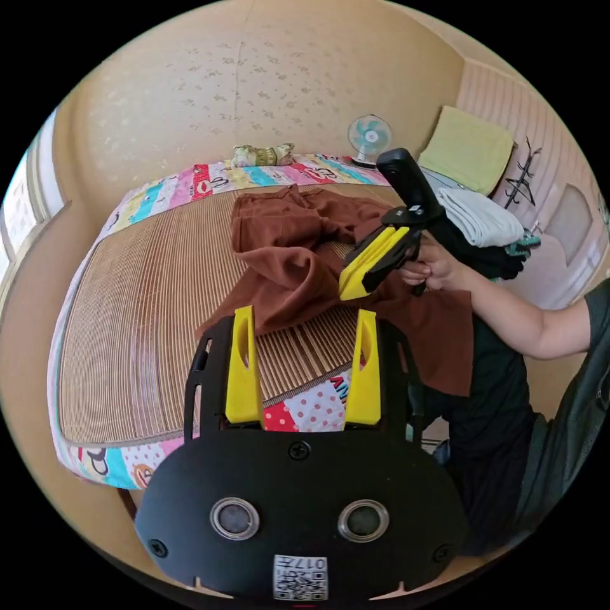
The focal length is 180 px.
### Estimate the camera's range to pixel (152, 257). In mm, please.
About 428 mm from the camera.

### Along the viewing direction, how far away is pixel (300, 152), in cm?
123.3 cm from the camera.

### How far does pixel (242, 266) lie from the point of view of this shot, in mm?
It's 424 mm away.

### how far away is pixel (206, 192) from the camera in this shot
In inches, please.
Roughly 27.4 in.

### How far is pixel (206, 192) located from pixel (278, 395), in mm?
They're about 955 mm apart.

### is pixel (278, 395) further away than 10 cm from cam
yes

